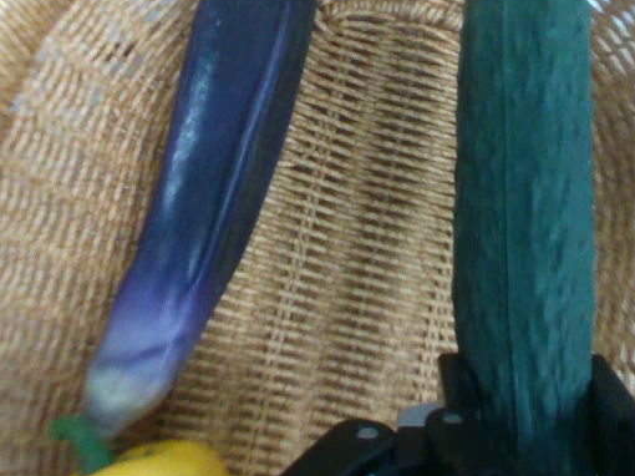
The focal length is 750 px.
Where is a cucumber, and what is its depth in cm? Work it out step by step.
Location: (523, 223)
Opposite edges: (454, 237), (592, 236)
Apparent size = sqrt((592 - 454)^2 + (237 - 236)^2) = 138 px
Real size ≈ 3.0 cm
Distance from the camera = focal length * real size / apparent size = 750 * 3.0 / 138 = 16.3 cm
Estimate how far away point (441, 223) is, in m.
0.298
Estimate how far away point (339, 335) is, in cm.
29.1
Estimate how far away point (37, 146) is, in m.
0.264
